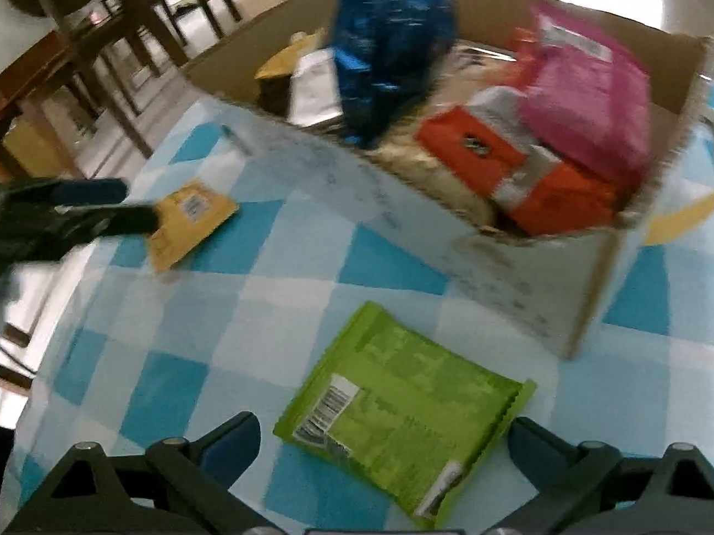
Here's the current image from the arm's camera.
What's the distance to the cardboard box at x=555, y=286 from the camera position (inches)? I'd say 4.6 in.
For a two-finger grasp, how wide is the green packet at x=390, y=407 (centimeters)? The green packet at x=390, y=407: about 7.6 cm.
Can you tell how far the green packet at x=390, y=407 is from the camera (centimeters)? The camera is 15.2 cm from the green packet at x=390, y=407.
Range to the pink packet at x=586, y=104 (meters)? Approximately 0.127 m.
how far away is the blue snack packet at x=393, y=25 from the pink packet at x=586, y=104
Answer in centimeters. Roughly 7.8 cm in a straight line.
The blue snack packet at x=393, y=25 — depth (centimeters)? Maybe 12.1 cm.
